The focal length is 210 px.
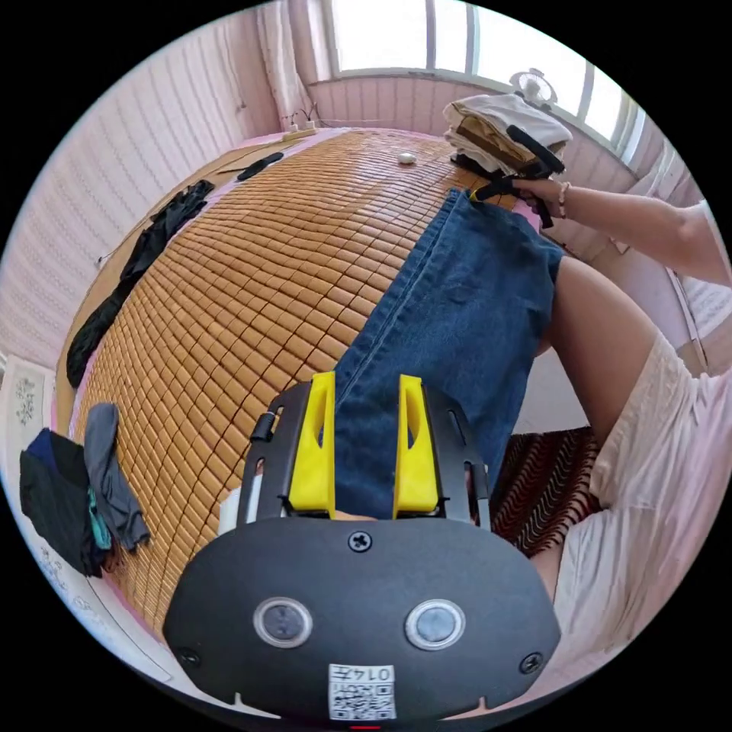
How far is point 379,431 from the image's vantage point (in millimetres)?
224

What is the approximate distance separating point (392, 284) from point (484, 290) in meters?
0.143

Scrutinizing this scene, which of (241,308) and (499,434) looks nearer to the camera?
(499,434)

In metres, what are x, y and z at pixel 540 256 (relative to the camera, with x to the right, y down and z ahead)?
(0.345, -0.237, 0.311)

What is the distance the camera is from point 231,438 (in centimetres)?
24.9

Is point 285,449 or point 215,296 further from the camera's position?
point 215,296

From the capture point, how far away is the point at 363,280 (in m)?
0.317

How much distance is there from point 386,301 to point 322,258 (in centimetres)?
15.2

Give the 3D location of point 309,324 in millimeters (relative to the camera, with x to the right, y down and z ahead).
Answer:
(-87, -72, 300)

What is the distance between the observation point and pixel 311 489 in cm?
6.3

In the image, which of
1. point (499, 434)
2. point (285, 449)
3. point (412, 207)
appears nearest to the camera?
point (285, 449)

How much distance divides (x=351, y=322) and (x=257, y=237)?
1.085ft

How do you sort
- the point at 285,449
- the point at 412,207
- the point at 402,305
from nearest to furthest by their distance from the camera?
1. the point at 285,449
2. the point at 402,305
3. the point at 412,207

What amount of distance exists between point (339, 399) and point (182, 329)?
356 millimetres

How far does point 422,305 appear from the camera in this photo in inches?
10.98

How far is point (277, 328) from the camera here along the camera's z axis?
0.301 metres

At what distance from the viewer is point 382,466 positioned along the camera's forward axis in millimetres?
213

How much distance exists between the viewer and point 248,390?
0.270m

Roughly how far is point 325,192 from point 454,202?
1.027 ft

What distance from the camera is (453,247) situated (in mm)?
309

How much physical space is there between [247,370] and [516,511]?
55.9 cm

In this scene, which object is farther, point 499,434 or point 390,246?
point 390,246

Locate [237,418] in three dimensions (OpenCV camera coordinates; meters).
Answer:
(-0.181, 0.060, 0.258)
